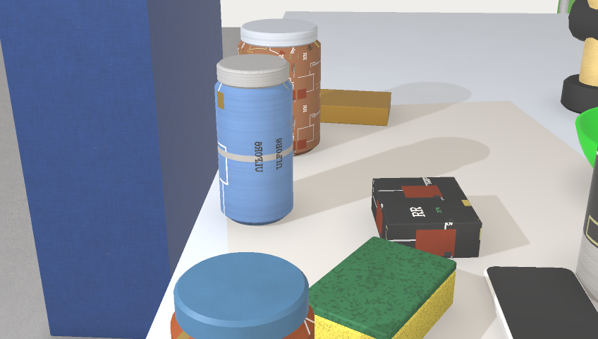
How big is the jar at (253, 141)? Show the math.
Physical size ≈ 14.7 cm
Endpoints: (253, 54), (254, 225)
Size in pixels = sqrt((254 - 253)^2 + (225 - 54)^2) = 171 px
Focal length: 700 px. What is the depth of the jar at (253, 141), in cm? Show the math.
Distance = focal length * physical size / size in pixels = 700 * 14.7 / 171 = 60.2 cm
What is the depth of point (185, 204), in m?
1.74
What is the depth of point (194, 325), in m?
0.32
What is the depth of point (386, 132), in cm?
83.1
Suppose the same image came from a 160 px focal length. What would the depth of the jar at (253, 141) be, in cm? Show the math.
Distance = focal length * physical size / size in pixels = 160 * 14.7 / 171 = 13.8 cm
